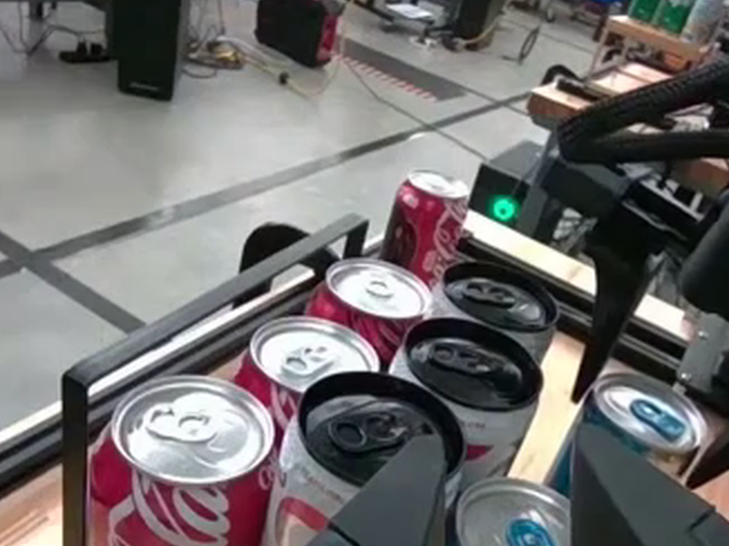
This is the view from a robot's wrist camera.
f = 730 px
Which direction, left or right, aligns the end effector with the blue pull-tab seen at (x=531, y=542)?
Answer: right
Quick check: fingertips to the blue pull-tab seen at (x=531, y=542), along the approach axis, how far, in millimeters? No need to be exact. Leave out the unit.
Answer: 101
Vertical misalignment, gripper frame, to the blue pull-tab seen at (x=531, y=542): how much and which way, in millimeters? No need to be exact.
Answer: down by 84
